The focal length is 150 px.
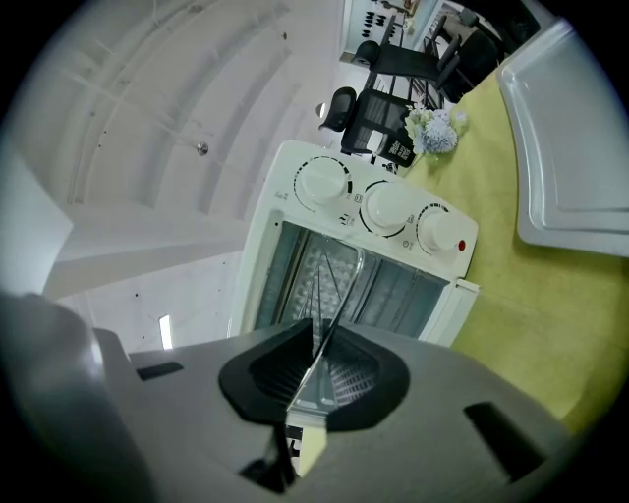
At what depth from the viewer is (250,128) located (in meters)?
2.888

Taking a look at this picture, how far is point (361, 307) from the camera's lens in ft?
1.248

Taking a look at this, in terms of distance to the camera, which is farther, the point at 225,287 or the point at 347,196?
the point at 225,287

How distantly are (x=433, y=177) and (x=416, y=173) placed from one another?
4.07 inches

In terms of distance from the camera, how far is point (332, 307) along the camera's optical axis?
407mm

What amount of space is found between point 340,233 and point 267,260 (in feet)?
0.257

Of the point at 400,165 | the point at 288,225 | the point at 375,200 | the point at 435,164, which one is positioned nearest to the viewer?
the point at 375,200

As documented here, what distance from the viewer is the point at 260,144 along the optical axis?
137.37 inches

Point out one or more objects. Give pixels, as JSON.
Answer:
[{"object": "wire rack", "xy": [339, 286]}]

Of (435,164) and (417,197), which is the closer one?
(417,197)

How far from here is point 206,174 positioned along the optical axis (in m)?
2.449

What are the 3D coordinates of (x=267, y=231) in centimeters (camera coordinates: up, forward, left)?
(1.7, 14.0, 4.6)

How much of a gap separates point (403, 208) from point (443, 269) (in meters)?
0.088

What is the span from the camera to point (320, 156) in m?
0.128

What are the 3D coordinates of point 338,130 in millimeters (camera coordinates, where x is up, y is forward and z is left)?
(626, 664, -121)

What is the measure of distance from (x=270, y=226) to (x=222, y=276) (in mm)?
4715

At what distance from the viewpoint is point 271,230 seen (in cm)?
14.2

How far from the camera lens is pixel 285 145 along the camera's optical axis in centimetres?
12.9
